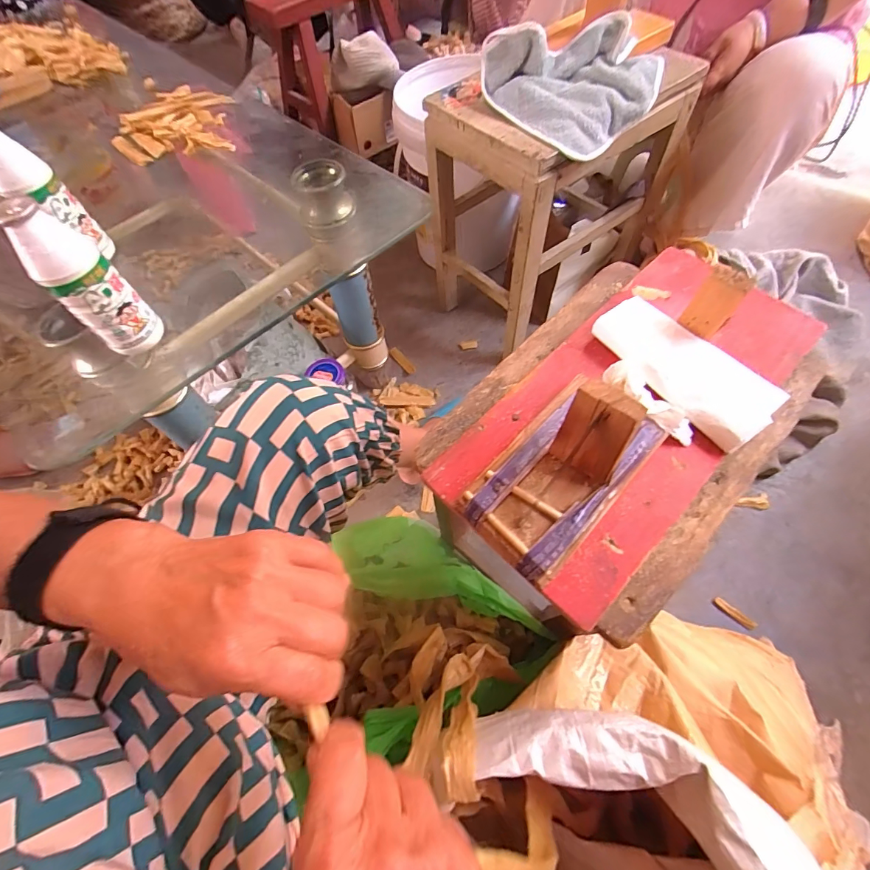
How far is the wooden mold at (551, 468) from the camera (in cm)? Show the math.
Opposite edges: (637, 402), (496, 546)
Actual span: about 14.8 cm
Apparent span = sqrt((637 - 496)^2 + (546 - 402)^2) = 202 px
Focal length: about 420 px
Depth = focal length * actual span / apparent span = 420 * 14.8 / 202 = 30.8 cm
